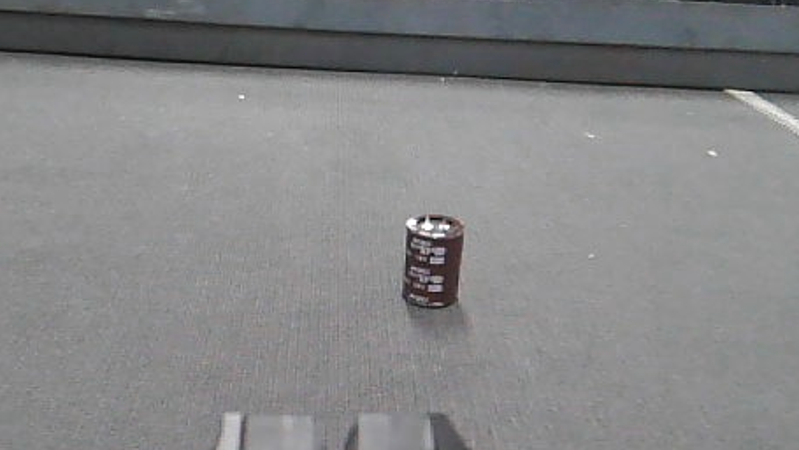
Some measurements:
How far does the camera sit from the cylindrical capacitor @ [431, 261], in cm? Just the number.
44.4
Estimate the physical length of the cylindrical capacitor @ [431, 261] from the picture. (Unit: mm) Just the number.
49
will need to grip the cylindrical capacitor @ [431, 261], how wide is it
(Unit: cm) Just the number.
2.9
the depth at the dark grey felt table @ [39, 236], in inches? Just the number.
19.8
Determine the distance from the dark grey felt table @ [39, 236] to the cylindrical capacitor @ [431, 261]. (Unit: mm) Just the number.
229
